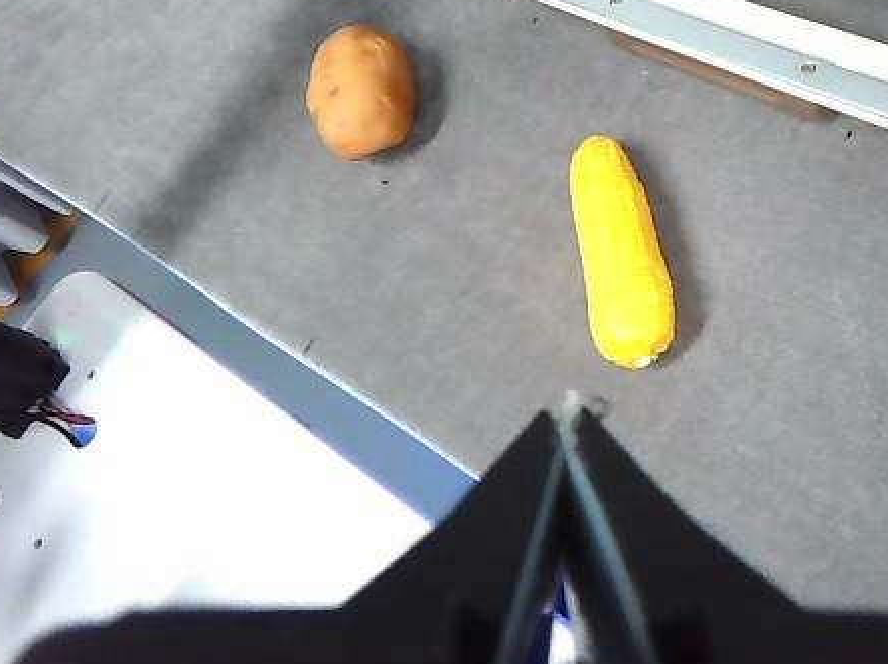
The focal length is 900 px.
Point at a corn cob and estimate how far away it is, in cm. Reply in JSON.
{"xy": [625, 270], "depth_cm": 45.4}
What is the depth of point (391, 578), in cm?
8.4
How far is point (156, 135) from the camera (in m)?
0.657
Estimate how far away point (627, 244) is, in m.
0.461
